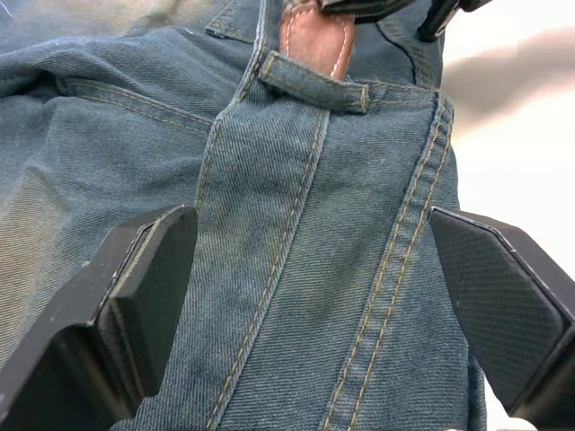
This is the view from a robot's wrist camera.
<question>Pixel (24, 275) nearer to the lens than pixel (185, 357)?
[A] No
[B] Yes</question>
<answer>A</answer>
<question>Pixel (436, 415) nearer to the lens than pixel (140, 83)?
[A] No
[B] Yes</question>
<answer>B</answer>
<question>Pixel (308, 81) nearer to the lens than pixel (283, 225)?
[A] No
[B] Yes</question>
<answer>A</answer>
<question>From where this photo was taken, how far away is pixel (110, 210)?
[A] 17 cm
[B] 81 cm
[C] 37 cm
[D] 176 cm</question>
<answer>A</answer>
